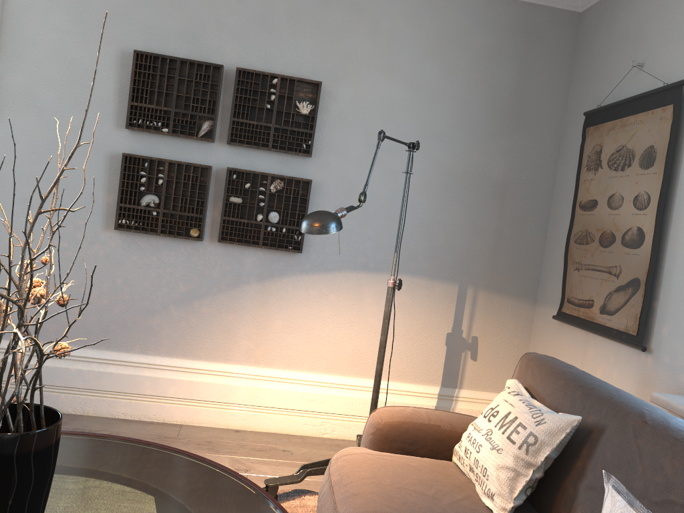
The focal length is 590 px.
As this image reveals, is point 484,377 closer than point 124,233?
No

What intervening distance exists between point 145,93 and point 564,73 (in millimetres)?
2385

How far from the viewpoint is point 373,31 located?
333cm

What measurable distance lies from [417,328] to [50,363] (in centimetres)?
205

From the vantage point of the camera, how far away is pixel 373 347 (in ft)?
11.3

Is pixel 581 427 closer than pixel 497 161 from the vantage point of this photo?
Yes

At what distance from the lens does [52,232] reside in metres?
1.13

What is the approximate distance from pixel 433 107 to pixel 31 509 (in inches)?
113

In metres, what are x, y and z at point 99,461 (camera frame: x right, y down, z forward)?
(-0.66, 0.57, 1.62)

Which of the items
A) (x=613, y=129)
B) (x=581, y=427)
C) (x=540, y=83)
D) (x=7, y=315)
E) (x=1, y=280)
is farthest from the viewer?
(x=540, y=83)

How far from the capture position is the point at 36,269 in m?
1.13

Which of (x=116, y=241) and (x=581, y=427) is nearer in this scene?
(x=581, y=427)

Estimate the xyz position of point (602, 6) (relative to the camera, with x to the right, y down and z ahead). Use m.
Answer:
(1.43, -1.35, 3.24)

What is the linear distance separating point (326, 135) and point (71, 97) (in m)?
1.38

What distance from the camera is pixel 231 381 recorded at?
3333mm

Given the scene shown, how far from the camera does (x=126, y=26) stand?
125 inches

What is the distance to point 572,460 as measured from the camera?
5.87 feet

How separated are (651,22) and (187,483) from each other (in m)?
2.79

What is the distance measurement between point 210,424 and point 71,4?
94.0 inches

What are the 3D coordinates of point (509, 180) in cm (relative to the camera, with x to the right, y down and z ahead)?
(98, -42, 348)

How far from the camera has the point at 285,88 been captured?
3272 mm

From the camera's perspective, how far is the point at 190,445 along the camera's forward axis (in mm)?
3026

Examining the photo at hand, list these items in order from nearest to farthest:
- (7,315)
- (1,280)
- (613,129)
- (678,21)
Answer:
(7,315) < (678,21) < (613,129) < (1,280)
